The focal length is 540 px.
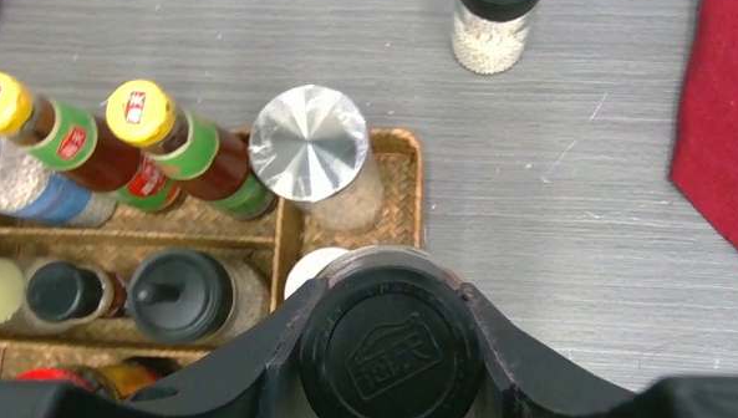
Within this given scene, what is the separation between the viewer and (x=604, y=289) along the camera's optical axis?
0.424 m

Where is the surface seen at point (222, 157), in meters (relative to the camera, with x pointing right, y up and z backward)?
(-0.093, 0.033, -0.351)

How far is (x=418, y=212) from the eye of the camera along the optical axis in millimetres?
391

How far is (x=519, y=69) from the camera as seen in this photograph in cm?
46.8

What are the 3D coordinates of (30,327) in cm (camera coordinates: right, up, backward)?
(-26.8, -9.5, -43.5)

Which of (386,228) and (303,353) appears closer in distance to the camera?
(303,353)

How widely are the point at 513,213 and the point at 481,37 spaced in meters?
0.143

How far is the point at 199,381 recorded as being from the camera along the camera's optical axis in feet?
0.261

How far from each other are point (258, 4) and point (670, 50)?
370 mm

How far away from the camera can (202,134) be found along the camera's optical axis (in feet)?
1.075

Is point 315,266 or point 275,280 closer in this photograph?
point 315,266

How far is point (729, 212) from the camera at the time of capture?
41.8 cm

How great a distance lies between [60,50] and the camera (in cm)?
52.0

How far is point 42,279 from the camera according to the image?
0.364 metres

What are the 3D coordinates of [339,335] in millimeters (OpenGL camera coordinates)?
(-5, -23, -97)

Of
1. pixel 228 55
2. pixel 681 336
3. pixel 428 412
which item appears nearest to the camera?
pixel 428 412

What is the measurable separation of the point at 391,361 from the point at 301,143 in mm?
227

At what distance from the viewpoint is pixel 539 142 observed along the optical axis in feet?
1.488

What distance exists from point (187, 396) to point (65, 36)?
1.813 feet

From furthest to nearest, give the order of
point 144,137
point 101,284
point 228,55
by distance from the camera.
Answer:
1. point 228,55
2. point 101,284
3. point 144,137

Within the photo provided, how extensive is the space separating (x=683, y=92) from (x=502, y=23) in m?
0.179

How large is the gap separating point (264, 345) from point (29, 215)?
0.388 m

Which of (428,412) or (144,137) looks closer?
(428,412)
